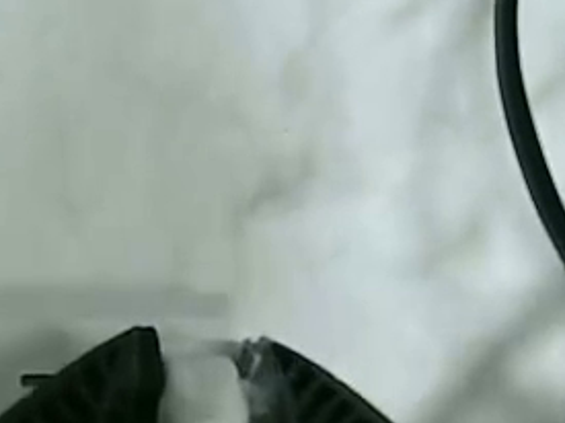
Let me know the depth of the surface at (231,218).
about 6.2 in

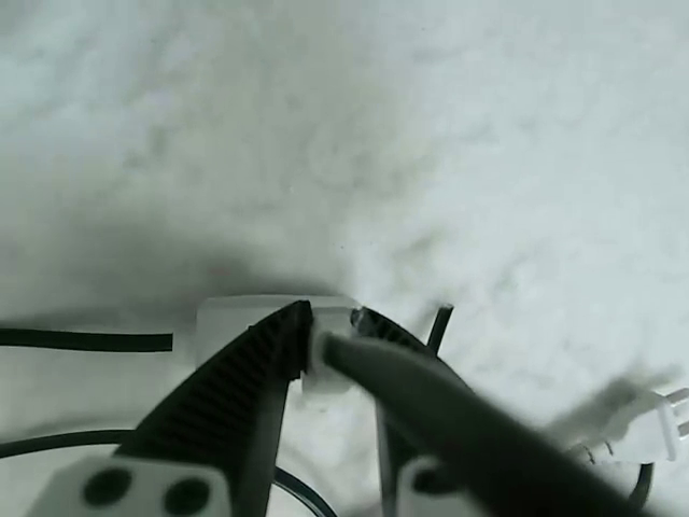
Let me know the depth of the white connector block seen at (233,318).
about 5.6 in

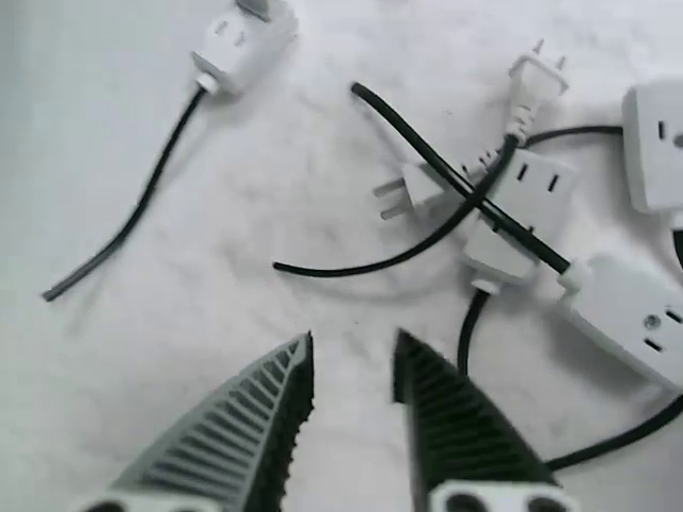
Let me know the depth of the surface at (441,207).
about 8.4 in

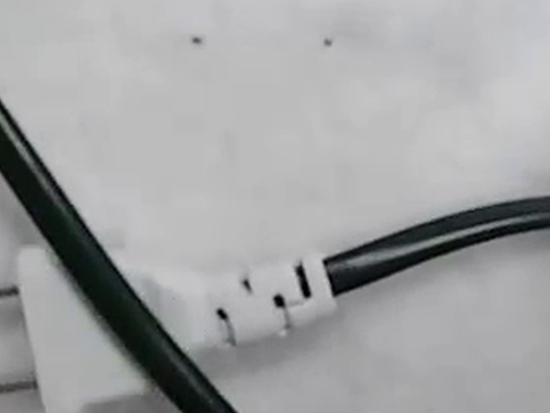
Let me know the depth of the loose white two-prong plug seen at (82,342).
about 4.6 in

